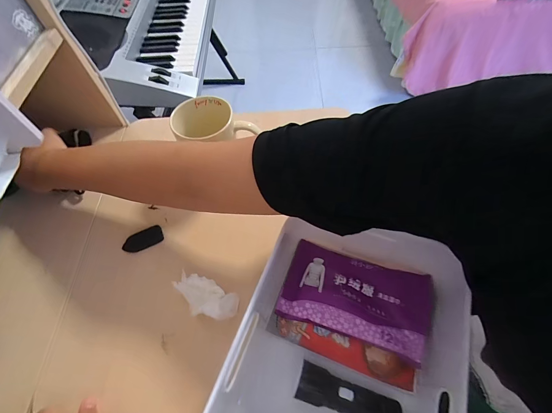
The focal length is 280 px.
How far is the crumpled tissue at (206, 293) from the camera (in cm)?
31.9
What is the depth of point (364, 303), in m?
0.30
